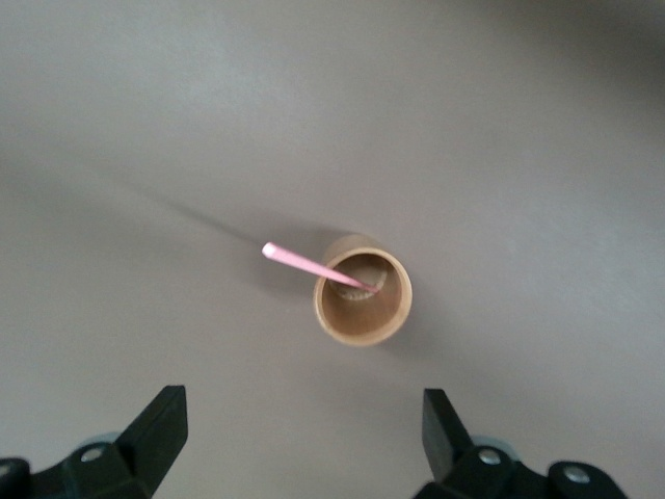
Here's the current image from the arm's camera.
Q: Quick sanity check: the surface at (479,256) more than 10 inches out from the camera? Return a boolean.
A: True
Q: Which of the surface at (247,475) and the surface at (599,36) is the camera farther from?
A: That's the surface at (247,475).
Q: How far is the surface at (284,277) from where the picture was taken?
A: Approximately 17.9 inches.
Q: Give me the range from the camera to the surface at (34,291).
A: Maybe 18.2 inches.
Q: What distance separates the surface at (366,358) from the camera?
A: Maybe 18.5 inches.
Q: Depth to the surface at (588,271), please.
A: Roughly 17.7 inches.
